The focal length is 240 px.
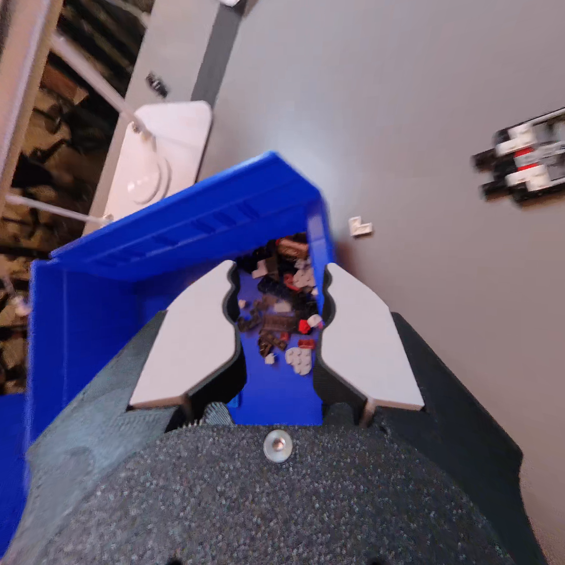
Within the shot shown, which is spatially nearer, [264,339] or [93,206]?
[264,339]

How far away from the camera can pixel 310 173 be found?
23.9 centimetres

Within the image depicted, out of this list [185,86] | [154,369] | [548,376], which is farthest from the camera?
[185,86]

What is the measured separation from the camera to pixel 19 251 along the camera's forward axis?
1.358 m

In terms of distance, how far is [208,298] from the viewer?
9.7cm

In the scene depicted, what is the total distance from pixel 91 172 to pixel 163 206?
2051 mm

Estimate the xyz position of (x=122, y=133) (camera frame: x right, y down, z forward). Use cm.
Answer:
(-25.3, -23.5, 37.5)

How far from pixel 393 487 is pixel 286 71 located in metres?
0.347

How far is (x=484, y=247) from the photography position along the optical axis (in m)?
0.177

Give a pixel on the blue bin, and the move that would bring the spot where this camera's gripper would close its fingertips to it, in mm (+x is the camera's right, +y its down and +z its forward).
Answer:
[101, 305], offset (-218, 38, 143)

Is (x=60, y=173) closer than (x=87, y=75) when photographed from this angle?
No

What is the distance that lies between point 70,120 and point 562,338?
2.297 meters

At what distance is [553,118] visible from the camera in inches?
6.29

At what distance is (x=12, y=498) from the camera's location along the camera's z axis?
0.272 m

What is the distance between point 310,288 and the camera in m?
0.223

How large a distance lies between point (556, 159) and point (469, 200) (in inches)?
1.91

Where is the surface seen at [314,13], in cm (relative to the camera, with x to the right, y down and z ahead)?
(3.4, -28.6, 25.2)

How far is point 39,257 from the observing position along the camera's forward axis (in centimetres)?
143.2
